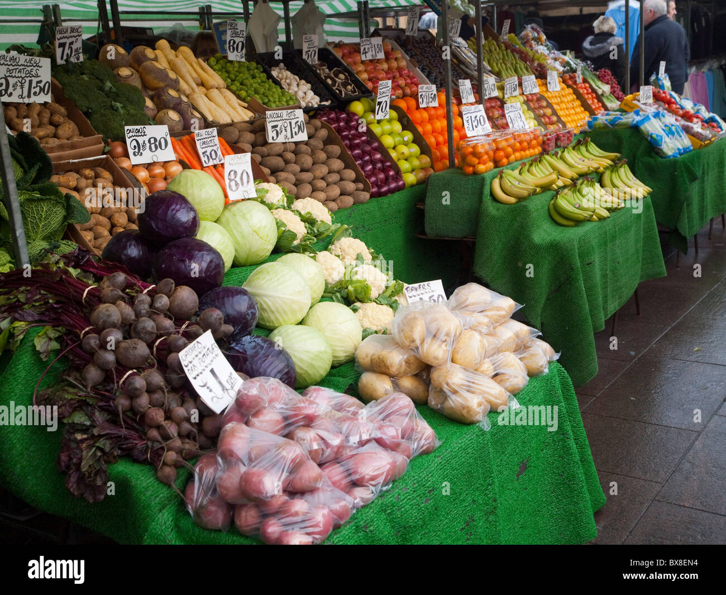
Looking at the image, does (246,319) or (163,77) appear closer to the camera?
(246,319)

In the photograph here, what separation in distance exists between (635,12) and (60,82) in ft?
23.7

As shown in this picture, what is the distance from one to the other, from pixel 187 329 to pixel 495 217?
2575mm

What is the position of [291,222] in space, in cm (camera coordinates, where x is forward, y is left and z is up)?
(316, 33, 35)

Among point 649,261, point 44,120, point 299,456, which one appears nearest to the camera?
point 299,456

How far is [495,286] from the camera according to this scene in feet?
13.2

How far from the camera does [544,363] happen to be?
2.38 metres

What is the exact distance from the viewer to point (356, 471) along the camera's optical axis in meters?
1.65

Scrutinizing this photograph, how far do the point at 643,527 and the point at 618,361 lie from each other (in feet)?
5.80

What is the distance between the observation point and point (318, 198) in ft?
13.1

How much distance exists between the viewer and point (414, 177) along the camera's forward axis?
15.7 ft

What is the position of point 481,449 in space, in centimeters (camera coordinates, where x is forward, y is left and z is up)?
(199, -35, -45)

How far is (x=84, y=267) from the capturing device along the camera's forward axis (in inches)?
82.7

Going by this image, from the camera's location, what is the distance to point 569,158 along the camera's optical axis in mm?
5023

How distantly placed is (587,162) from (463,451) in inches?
145

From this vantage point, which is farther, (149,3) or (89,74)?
(149,3)

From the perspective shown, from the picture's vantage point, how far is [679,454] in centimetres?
314

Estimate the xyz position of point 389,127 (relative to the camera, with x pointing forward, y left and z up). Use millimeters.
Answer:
(4938, -194, 1243)

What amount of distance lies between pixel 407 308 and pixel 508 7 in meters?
9.38

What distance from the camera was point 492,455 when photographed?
203 cm

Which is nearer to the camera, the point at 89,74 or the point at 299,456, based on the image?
the point at 299,456

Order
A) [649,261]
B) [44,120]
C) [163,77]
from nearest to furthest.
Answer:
[44,120] → [163,77] → [649,261]
